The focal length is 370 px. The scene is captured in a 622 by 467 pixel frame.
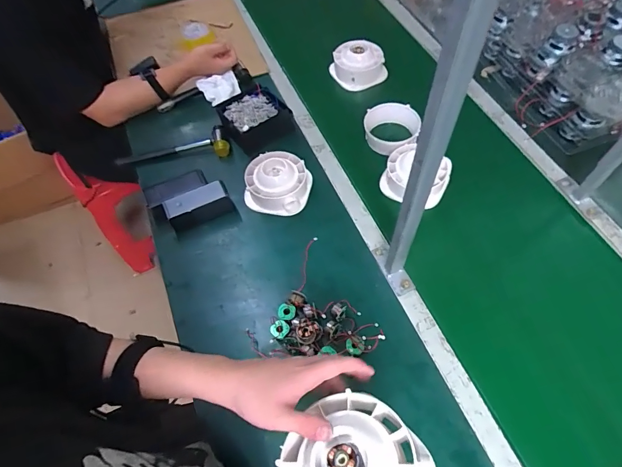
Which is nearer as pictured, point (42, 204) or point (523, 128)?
point (523, 128)

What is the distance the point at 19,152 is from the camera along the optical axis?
56.44 inches

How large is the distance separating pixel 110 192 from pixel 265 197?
0.75m

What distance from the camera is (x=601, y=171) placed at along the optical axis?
68.0cm

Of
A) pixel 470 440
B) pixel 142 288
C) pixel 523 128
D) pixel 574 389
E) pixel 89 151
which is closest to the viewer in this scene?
pixel 470 440

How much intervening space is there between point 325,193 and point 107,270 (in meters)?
1.22

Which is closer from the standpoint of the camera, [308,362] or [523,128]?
[308,362]

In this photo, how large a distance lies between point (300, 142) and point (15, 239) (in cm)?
148.6

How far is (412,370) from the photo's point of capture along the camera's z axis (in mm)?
611

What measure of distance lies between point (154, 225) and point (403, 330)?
21.70 inches

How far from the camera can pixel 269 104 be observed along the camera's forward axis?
2.920ft

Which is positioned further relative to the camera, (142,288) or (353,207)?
(142,288)

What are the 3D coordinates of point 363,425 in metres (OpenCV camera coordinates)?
(0.051, 0.186, 0.343)

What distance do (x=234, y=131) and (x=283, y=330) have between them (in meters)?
0.47

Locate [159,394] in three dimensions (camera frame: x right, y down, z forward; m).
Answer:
(-0.152, 0.163, 0.376)

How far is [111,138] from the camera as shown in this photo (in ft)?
3.69

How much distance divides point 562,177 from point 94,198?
4.461ft

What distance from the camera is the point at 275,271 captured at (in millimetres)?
717

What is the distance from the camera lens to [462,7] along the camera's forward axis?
293 mm

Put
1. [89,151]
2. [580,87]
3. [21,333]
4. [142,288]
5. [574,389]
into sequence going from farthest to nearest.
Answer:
[142,288]
[89,151]
[580,87]
[574,389]
[21,333]

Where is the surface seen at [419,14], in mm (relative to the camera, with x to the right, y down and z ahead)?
(345, -681, 1184)

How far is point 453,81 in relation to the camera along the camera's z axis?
1.162 ft

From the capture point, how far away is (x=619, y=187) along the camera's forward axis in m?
0.77
